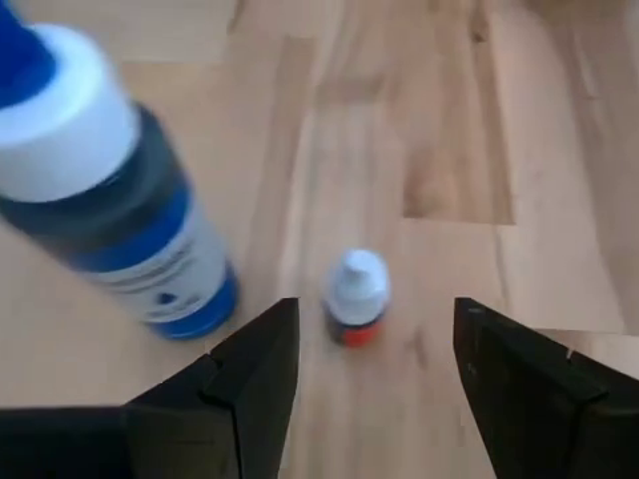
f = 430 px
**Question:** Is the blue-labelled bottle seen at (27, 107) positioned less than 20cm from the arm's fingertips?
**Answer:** Yes

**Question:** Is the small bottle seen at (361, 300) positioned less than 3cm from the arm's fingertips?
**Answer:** Yes

